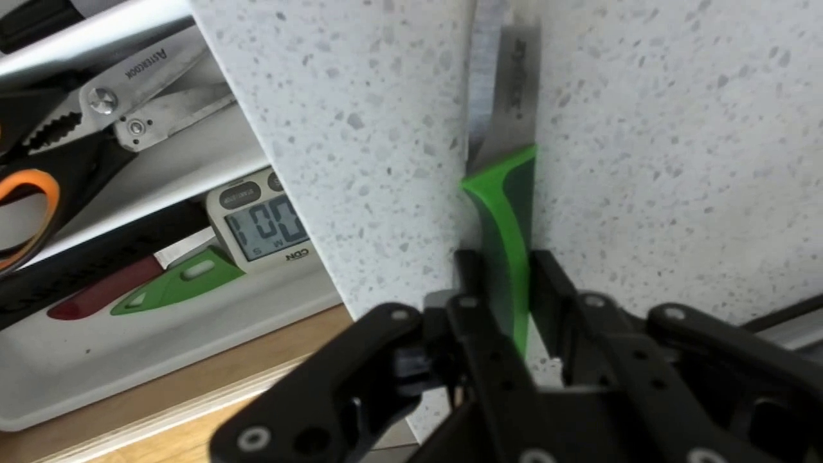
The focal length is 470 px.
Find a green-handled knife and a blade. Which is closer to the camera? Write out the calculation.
Green-handled knife: pixel (498, 182), depth ≈ 14.7 cm
Blade: pixel (178, 110), depth ≈ 27.8 cm
Compare the depths: 14.7 < 27.8
Answer: green-handled knife
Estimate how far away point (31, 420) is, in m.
0.313
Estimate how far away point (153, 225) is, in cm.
29.6
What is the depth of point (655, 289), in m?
0.180
